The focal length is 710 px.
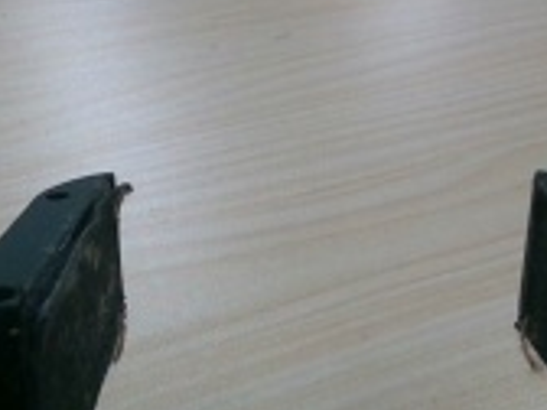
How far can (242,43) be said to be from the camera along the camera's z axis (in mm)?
327

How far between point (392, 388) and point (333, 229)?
0.198ft

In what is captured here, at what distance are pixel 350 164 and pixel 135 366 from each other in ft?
0.352

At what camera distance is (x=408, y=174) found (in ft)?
0.789

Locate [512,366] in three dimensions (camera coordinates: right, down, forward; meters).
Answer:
(0.058, 0.039, 0.174)

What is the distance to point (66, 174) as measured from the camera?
0.244 metres

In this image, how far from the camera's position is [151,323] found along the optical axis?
0.186 m

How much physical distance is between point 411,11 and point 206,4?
0.349 feet

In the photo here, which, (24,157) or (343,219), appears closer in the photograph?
(343,219)

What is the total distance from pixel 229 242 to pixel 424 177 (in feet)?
0.236

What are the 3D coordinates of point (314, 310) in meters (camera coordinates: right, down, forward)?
(0.011, 0.028, 0.190)

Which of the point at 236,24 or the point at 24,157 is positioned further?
the point at 236,24

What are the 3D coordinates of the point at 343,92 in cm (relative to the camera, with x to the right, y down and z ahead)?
(2.8, -4.6, 28.7)

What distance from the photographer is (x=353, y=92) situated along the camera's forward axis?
28.7 centimetres

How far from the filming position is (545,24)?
34.1 cm

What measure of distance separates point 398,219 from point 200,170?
7.0 cm

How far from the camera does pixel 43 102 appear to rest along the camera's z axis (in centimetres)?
28.6

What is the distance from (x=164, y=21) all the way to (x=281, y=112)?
0.109 meters

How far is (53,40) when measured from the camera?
0.335 meters

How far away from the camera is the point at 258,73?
30.2 cm

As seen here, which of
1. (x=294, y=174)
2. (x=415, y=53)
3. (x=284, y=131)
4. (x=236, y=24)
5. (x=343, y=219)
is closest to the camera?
(x=343, y=219)

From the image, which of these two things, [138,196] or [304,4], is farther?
[304,4]

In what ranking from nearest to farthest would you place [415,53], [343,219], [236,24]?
[343,219] → [415,53] → [236,24]
